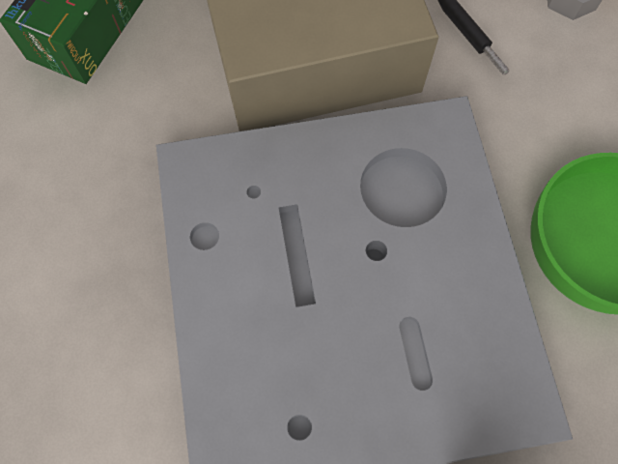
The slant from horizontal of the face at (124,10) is 90 deg.
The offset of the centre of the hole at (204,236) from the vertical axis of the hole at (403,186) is 3.6 in.
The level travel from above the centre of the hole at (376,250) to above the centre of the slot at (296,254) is 1.4 in.
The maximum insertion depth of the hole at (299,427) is 0.3 in.
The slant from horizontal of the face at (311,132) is 0 deg.
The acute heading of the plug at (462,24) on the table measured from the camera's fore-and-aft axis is 31 deg.
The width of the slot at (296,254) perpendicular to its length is 0.3 in.
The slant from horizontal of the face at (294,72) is 88 deg.
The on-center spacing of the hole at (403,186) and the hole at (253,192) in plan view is 2.7 in.
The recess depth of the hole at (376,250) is 0.5 in.
